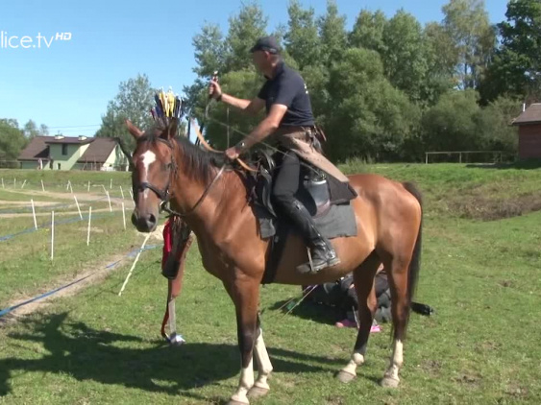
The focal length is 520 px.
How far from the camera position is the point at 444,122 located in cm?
4943

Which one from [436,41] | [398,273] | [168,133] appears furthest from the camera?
[436,41]

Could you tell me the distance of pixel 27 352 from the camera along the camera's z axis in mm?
5903

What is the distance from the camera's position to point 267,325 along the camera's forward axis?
7.27 meters

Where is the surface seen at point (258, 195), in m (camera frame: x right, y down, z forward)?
(-0.11, -0.07, 4.90)

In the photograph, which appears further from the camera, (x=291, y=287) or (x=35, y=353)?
(x=291, y=287)

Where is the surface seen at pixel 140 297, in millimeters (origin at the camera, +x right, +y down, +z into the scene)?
(-2148, 1584, 8655)

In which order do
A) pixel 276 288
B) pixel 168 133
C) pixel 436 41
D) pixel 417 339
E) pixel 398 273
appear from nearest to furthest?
pixel 168 133, pixel 398 273, pixel 417 339, pixel 276 288, pixel 436 41

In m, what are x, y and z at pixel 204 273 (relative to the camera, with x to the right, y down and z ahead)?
(-1.38, 1.47, 10.83)

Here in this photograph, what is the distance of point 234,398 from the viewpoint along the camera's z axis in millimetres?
4734

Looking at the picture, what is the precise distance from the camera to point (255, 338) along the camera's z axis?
4.97 m

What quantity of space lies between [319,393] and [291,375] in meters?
0.51

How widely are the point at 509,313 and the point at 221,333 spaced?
4.44 m

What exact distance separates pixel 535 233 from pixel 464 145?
3485cm

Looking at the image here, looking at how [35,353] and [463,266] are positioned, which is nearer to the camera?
[35,353]

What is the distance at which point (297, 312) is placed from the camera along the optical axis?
312 inches

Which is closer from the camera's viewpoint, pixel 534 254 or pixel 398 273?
pixel 398 273

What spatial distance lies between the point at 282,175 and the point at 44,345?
3.65 metres

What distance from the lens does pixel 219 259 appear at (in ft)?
15.6

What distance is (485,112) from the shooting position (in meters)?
47.5

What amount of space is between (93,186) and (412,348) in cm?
4725

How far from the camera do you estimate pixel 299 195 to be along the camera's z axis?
16.5 ft

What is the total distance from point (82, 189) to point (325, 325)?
147ft
